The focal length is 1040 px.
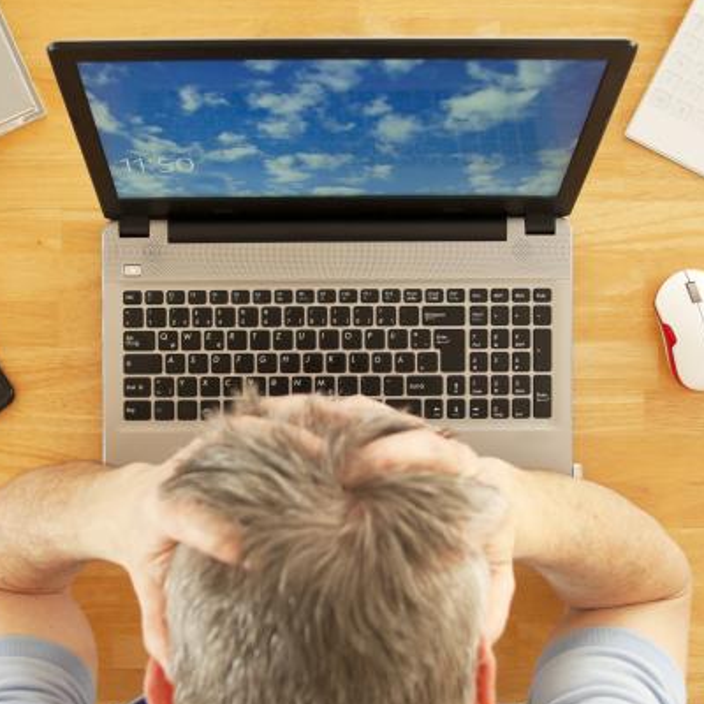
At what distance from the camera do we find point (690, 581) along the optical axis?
97cm

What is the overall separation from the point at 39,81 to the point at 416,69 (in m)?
0.42

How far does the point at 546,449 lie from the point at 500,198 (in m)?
0.23

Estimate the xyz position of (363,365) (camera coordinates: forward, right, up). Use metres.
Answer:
(0.94, 0.01, -0.01)

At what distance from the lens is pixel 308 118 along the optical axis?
81 cm

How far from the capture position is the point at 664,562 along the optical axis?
0.93m

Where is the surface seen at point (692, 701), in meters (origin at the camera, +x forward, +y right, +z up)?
(1.00, 0.32, -0.33)

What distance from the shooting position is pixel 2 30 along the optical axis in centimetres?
95

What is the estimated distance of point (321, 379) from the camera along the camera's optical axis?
944 mm

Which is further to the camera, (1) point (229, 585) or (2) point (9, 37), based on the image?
(2) point (9, 37)

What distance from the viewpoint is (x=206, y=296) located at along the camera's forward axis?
36.9 inches

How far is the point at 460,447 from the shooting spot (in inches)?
29.3

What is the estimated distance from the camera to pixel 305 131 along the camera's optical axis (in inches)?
32.6

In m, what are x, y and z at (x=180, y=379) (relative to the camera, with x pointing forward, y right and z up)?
(0.94, -0.16, -0.02)

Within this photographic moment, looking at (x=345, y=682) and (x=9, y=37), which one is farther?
(x=9, y=37)

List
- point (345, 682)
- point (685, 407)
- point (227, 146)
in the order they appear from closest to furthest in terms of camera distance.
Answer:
1. point (345, 682)
2. point (227, 146)
3. point (685, 407)

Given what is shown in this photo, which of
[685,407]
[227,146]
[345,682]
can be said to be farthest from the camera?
[685,407]

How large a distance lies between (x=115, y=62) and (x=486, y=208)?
356 millimetres

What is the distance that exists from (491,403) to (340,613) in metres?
0.43

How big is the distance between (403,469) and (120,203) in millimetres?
436

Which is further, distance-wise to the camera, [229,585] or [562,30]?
[562,30]

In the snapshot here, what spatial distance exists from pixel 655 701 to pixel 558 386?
284 millimetres

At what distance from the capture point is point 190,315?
938 millimetres
